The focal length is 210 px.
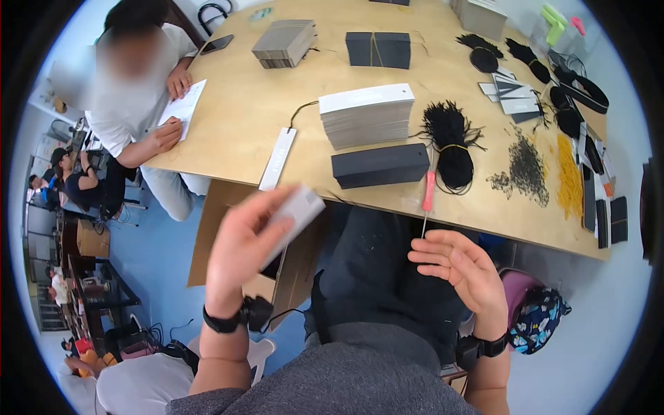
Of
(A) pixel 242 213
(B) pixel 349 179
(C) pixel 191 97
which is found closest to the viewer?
(A) pixel 242 213

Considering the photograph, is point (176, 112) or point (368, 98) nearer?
point (368, 98)

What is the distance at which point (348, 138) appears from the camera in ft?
1.015

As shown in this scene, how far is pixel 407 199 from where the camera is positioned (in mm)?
316

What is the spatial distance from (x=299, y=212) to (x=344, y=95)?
0.531ft

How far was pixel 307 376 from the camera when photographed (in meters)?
0.205

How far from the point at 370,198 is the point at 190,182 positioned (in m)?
0.748

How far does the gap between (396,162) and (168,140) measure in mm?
519

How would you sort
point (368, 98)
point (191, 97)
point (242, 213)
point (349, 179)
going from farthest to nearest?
point (191, 97) > point (349, 179) > point (368, 98) > point (242, 213)

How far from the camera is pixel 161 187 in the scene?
750 millimetres

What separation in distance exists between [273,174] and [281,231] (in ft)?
0.519

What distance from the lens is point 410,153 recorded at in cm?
25.0

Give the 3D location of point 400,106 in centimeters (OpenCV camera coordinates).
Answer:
(9.1, -14.3, 25.2)

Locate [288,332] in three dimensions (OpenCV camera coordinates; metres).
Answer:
(-0.243, 0.655, 1.007)

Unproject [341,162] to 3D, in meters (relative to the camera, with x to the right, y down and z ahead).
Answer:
(0.010, -0.063, 0.265)

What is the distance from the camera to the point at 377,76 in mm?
365

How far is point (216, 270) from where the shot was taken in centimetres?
19.2

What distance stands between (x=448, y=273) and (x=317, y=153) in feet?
0.930

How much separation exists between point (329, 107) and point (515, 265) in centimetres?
117.8

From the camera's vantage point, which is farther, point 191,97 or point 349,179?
point 191,97

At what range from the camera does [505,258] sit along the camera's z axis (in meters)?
0.777

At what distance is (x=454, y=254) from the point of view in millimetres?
213
